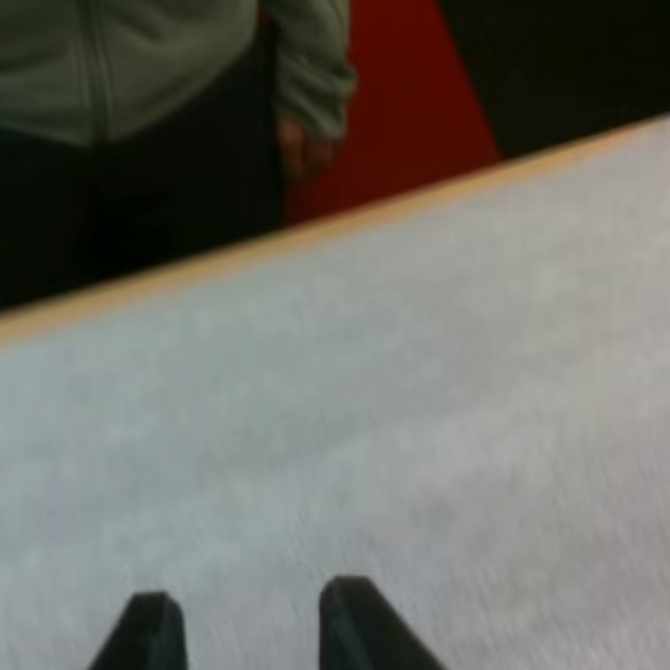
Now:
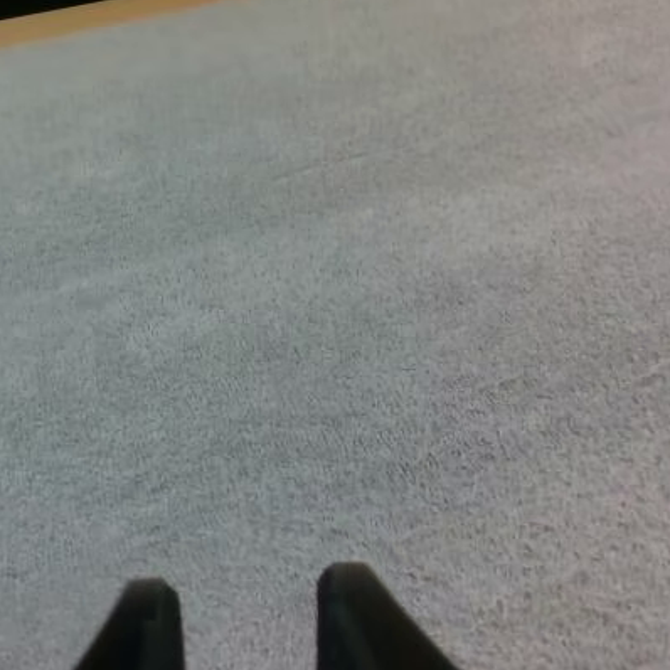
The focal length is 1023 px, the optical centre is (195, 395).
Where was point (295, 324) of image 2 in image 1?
[307, 548]
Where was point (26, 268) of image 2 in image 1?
[73, 519]
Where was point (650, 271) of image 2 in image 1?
[614, 476]
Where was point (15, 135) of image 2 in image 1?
[59, 404]
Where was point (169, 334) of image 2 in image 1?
[198, 566]
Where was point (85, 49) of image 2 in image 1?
[114, 325]
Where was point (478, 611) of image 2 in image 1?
out of view
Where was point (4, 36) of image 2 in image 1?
[45, 321]
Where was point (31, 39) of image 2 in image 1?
[68, 321]
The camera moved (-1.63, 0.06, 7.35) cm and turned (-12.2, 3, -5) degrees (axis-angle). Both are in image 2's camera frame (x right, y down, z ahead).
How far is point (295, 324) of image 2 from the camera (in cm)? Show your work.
In image 1: (307, 548)
Lens distortion: small
With the camera's turn undone = (307, 548) rotated by (12.2, -3, 5) degrees = (248, 336)
Disparity in x = 248 - 295 = -47 px
Pixels from centre = 248 - 195 = 53 px
Depth = (focal length * move right - pixels from centre * move ahead) / disparity = (1023 * (-1.63) - 53 * 7.35) / (-47) = (-1667.49 - 389.55) / (-47) = -2057.04 / (-47) = 43.8 cm
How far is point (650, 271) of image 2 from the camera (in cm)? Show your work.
In image 1: (614, 476)
Lens distortion: small
With the camera's turn undone = (614, 476) rotated by (12.2, -3, 5) degrees = (554, 291)
Disparity in x = 554 - 650 = -96 px
Pixels from centre = 554 - 195 = 359 px
Depth = (focal length * move right - pixels from centre * move ahead) / disparity = (1023 * (-1.63) - 359 * 7.35) / (-96) = (-1667.49 - 2638.65) / (-96) = -4306.14 / (-96) = 44.9 cm
